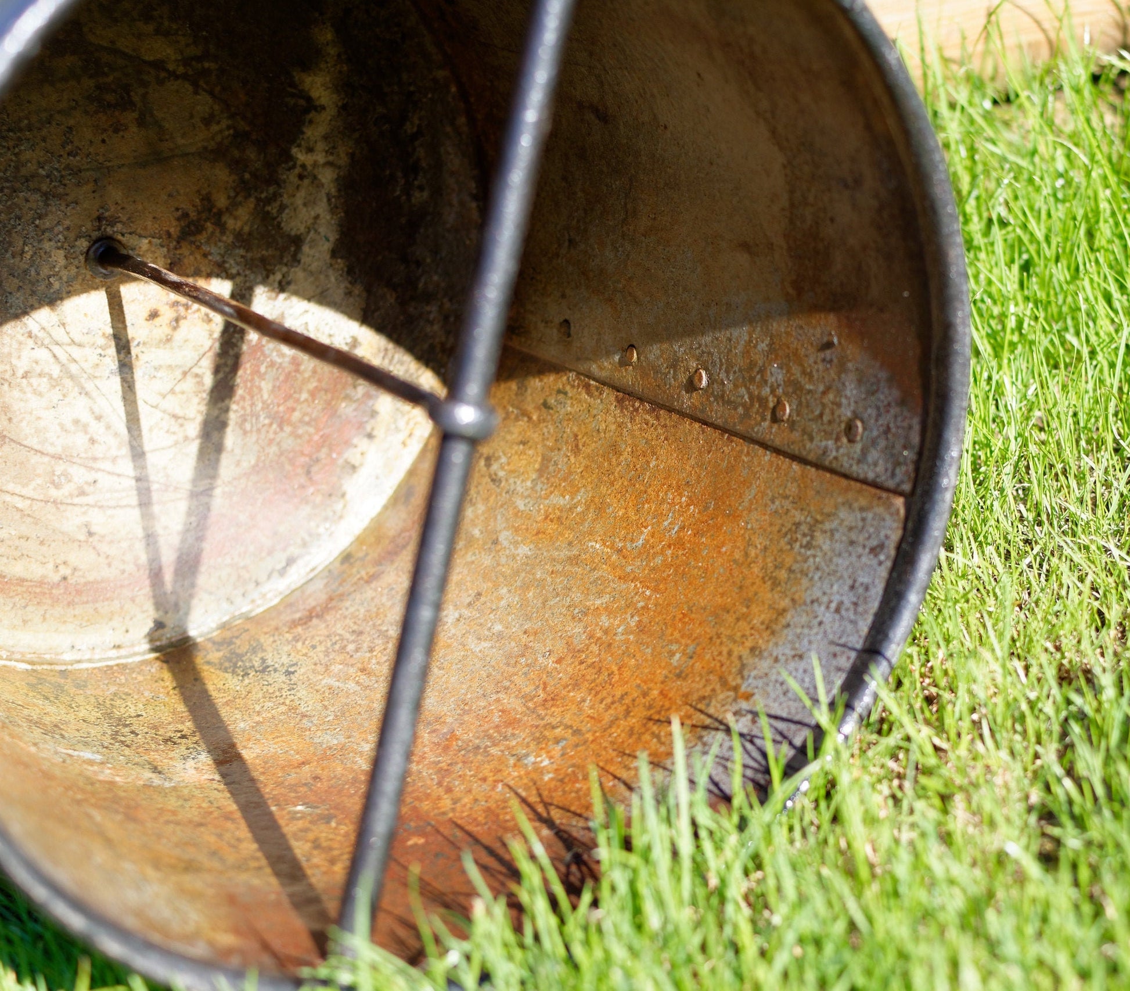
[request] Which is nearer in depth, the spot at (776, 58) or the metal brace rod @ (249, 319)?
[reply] The spot at (776, 58)
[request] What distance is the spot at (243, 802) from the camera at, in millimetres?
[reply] About 632 mm
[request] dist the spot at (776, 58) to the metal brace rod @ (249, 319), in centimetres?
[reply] About 24.0 cm
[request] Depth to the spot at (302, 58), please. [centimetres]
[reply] About 71.9 cm
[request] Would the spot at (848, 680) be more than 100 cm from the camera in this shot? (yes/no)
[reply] No
